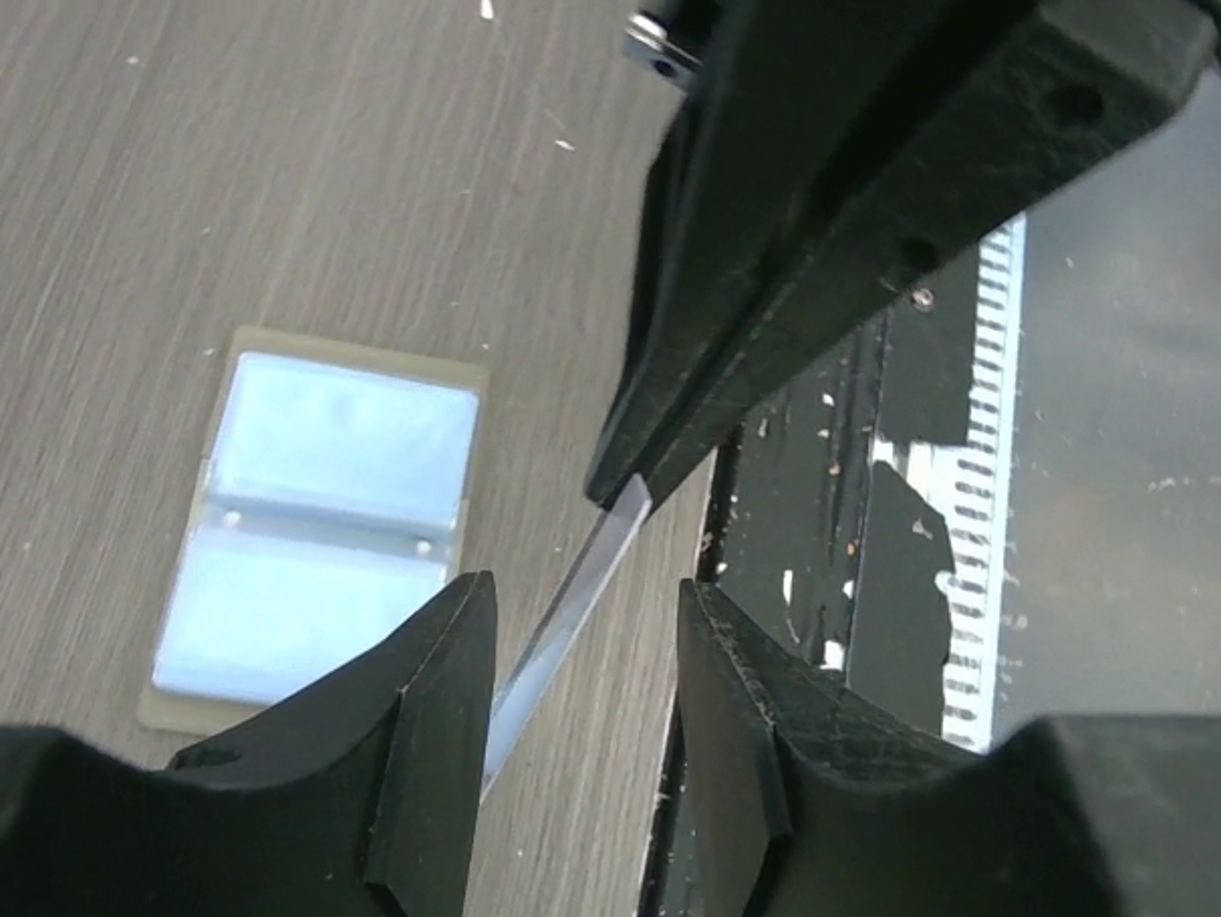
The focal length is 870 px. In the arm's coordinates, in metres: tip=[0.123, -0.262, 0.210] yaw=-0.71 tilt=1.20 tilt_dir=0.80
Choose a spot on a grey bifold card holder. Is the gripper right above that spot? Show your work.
Grey bifold card holder: pixel (329, 512)
Spot straight below the gripper: (514, 696)
Gap right in the picture ≈ -0.072 m
Gap up in the picture ≈ 0.067 m
Picture right, in the arm's axes = (cos(yaw), sin(yaw)) = (cos(-0.71), sin(-0.71)) = (0.758, -0.652)
Picture up, in the arm's axes = (-sin(yaw), cos(yaw)) = (0.652, 0.758)
Move = gap right * picture right + gap up * picture up = -0.072 * (0.758, -0.652) + 0.067 * (0.652, 0.758) = (-0.011, 0.098) m
Goal = tip + move = (0.123, -0.262) + (-0.011, 0.098) = (0.112, -0.164) m
Length of the move = sqrt((-0.011)^2 + 0.098^2) = 0.099 m
Lined up (within 0.02 m)? 0.099 >= 0.02, so no
